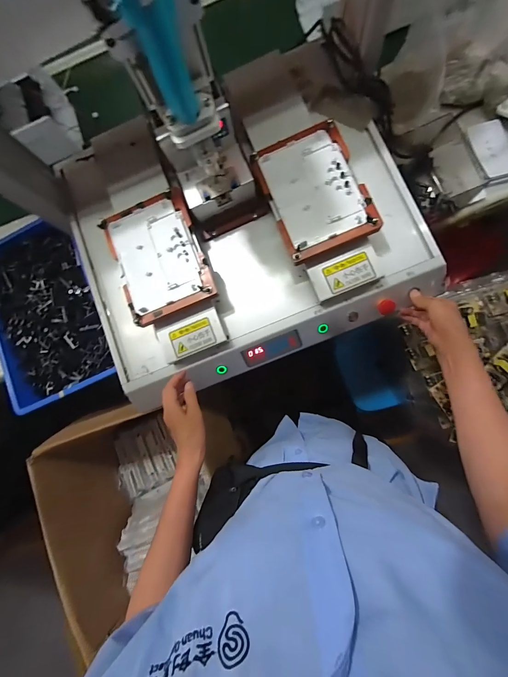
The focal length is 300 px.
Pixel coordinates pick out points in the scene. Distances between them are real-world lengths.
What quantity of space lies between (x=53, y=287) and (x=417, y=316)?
0.803 meters

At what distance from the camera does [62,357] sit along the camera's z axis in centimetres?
70.7

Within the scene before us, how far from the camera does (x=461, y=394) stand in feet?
1.413

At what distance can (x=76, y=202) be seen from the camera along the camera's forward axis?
0.647 metres

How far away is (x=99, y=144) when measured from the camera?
1.999ft

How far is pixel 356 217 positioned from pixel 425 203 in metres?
0.276

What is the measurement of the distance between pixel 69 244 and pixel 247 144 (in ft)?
1.604

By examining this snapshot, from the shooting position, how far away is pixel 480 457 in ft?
1.260

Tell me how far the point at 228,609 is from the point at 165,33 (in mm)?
471

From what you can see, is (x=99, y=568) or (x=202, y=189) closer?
(x=202, y=189)

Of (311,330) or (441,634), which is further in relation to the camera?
(311,330)

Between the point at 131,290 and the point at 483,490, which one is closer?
the point at 483,490

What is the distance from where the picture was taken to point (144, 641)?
0.217 metres

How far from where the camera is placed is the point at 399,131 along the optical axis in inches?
25.49

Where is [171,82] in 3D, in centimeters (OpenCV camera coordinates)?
(-8.5, -26.5, 30.6)

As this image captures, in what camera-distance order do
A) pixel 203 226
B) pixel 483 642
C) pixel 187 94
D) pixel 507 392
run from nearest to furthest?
pixel 483 642
pixel 187 94
pixel 203 226
pixel 507 392

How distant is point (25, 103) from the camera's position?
0.779 m

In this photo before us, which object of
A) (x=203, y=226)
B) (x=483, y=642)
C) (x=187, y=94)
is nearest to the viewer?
(x=483, y=642)

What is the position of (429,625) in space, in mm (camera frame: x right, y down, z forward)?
(105, 172, 177)

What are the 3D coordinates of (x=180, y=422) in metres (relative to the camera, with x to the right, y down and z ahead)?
(-0.122, 0.139, 0.491)

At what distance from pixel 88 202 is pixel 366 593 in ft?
2.640

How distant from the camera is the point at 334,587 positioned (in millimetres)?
199

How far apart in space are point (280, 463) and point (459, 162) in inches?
28.80
